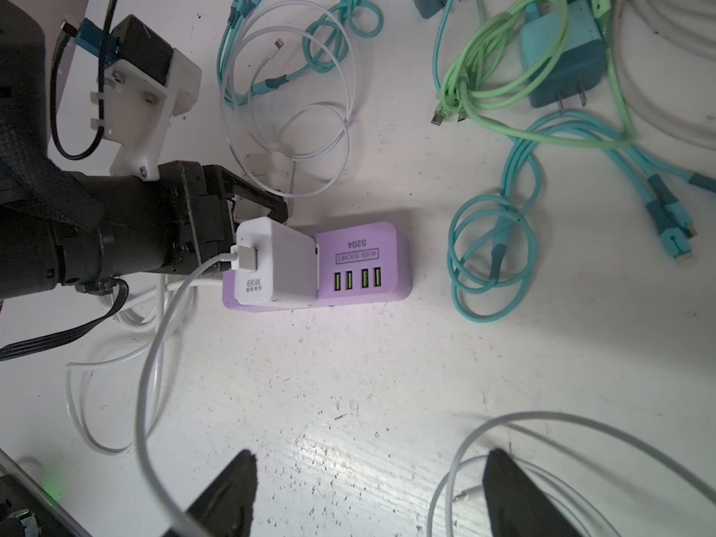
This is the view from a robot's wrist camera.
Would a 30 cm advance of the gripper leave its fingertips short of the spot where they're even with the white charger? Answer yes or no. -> No
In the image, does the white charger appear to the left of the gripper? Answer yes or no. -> Yes
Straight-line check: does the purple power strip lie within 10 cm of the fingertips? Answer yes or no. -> No
